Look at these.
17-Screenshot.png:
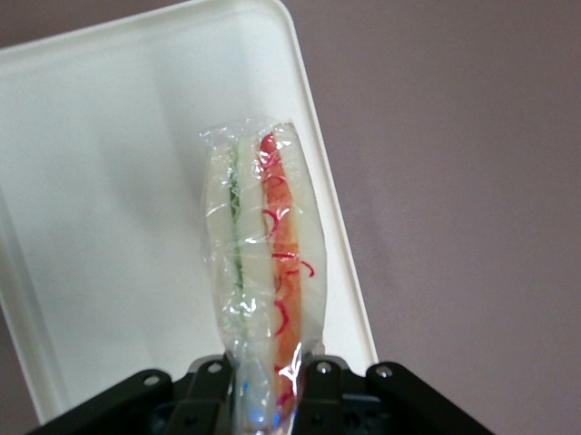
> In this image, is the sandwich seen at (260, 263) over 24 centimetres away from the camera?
no
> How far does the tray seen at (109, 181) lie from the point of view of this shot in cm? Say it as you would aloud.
twenty-seven centimetres
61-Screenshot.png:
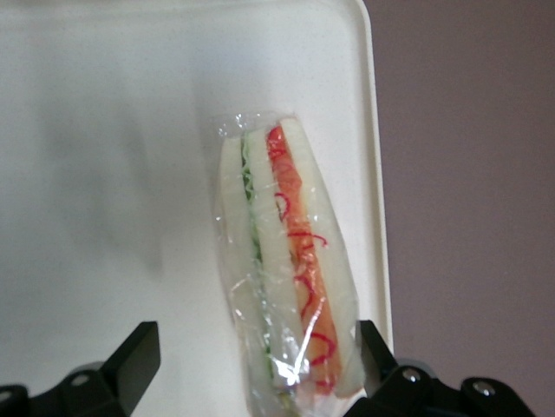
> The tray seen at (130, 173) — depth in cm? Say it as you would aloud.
twenty centimetres
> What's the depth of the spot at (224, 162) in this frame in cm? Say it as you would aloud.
seventeen centimetres
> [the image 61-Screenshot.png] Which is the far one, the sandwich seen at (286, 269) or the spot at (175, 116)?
the spot at (175, 116)
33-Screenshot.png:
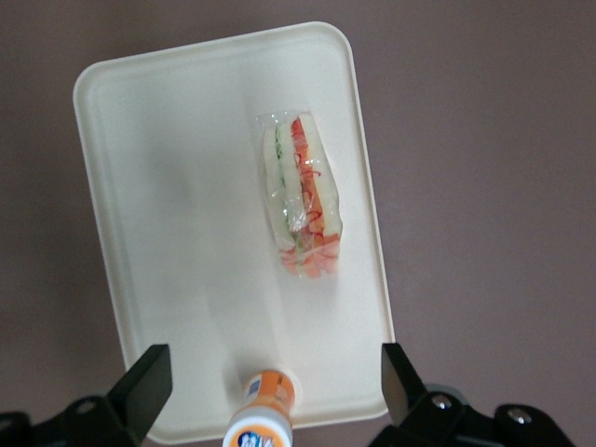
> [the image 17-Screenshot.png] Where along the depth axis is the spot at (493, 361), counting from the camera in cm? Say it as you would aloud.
twenty-nine centimetres
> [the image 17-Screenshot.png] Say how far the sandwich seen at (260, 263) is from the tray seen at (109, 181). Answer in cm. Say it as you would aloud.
nineteen centimetres
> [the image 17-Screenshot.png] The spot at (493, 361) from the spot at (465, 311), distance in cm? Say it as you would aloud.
five centimetres
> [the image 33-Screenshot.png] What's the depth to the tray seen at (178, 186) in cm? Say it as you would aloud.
thirty-five centimetres
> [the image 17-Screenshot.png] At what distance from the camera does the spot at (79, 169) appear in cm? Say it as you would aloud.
twenty-seven centimetres
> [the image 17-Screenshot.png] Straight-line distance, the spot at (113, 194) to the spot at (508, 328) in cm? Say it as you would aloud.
thirty-four centimetres
